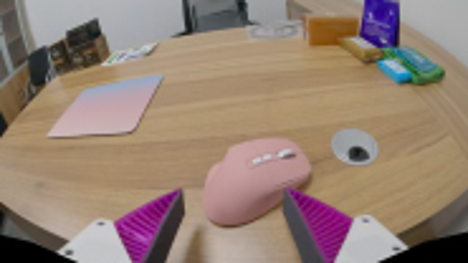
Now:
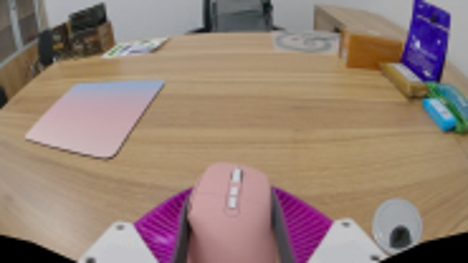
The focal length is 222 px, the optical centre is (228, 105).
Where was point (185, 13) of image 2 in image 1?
[166, 21]
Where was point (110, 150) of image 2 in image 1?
[129, 127]
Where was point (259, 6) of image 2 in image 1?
[234, 5]
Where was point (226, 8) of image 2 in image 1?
[204, 11]
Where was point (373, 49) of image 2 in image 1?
[331, 28]
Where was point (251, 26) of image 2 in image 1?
[229, 23]
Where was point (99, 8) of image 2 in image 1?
[94, 23]
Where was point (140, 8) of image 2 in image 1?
[123, 20]
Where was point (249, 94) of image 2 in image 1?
[231, 75]
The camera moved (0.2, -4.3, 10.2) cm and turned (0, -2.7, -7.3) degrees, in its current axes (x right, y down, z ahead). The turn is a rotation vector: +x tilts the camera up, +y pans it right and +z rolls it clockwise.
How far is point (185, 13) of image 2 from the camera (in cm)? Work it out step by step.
Same point in image 1: (166, 21)
Lens distortion: too large to triangulate
Depth ≈ 174.9 cm
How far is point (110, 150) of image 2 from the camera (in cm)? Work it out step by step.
Same point in image 1: (129, 127)
Lens distortion: too large to triangulate
Depth ≈ 25.9 cm
